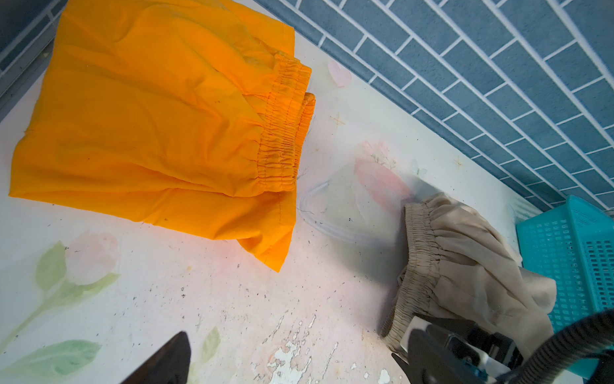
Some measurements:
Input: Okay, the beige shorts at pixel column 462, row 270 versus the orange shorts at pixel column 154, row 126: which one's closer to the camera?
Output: orange shorts
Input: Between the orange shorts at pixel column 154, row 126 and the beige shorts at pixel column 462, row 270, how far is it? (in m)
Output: 0.393
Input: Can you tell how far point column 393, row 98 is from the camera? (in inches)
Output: 19.6
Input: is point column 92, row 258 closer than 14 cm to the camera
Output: no
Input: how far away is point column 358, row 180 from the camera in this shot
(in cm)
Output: 38.2
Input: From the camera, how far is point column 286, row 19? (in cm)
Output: 40.6
